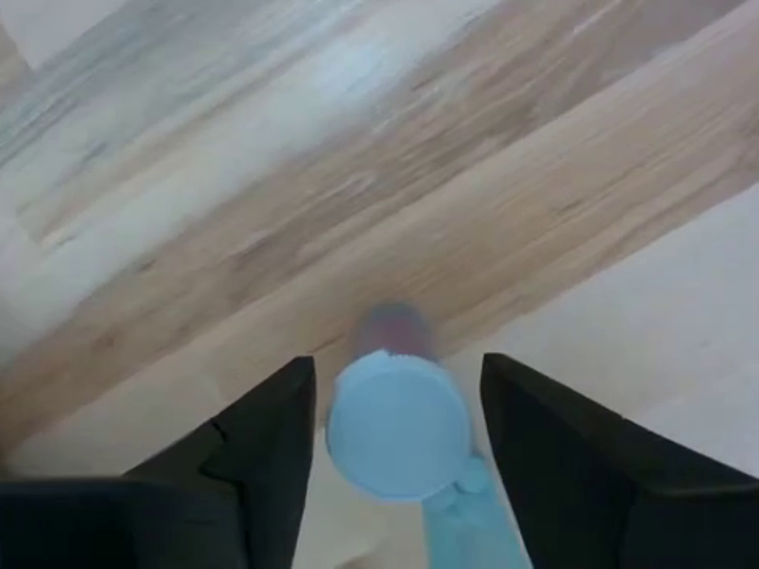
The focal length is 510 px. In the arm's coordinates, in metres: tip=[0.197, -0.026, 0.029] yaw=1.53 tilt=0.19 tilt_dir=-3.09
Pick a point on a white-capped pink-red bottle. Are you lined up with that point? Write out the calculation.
White-capped pink-red bottle: pixel (394, 427)
Going straight down, the gripper lands at: (398, 378)
Error right in the picture ≈ -0.002 m
Error up in the picture ≈ -0.002 m
Picture right, in the arm's axes = (cos(yaw), sin(yaw)) = (cos(1.53), sin(1.53)) = (0.041, 0.999)
Picture up, in the arm's axes = (-sin(yaw), cos(yaw)) = (-0.999, 0.041)
Move = error right × picture right + error up × picture up = -0.002 × (0.041, 0.999) + (-0.002) × (-0.999, 0.041) = (0.002, -0.002) m
Goal = tip + move = (0.197, -0.026) + (0.002, -0.002) = (0.199, -0.028) m
Length of the move = √(0.002² + (-0.002)²) = 0.003 m
Lined up (within 0.02 m)? 0.003 < 0.02, so yes
